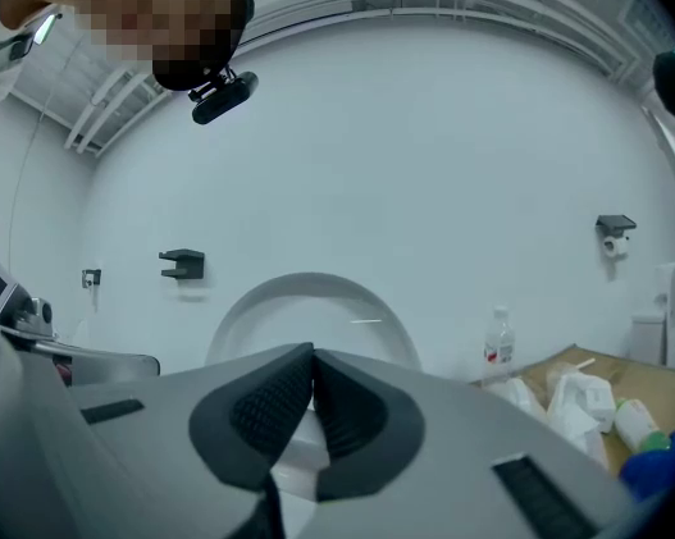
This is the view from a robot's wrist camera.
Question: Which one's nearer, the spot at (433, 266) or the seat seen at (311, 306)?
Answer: It's the seat seen at (311, 306).

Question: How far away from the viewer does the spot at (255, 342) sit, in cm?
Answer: The camera is 30.6cm from the spot at (255, 342).

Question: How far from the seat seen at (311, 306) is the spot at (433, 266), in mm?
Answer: It comes to 353mm.

